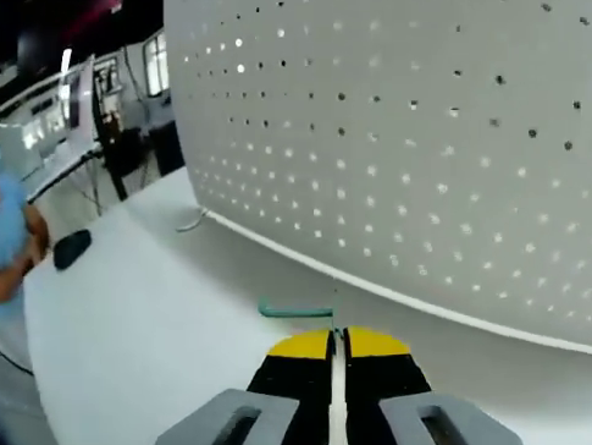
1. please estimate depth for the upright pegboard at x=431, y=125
13.4cm, roughly.
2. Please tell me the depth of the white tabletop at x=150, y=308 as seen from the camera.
25.1cm from the camera.
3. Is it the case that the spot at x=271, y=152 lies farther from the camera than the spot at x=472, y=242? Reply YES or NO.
YES.
